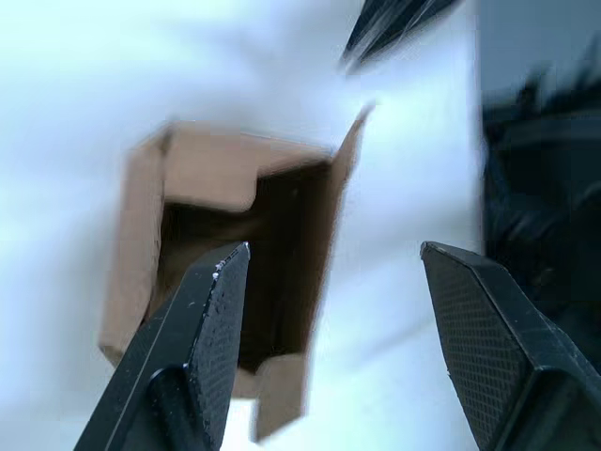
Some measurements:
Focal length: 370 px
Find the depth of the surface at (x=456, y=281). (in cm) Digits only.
7.9
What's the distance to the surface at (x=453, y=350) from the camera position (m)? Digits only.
0.082
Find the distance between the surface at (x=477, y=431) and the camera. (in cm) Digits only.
7.1
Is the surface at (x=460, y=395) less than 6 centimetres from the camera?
no
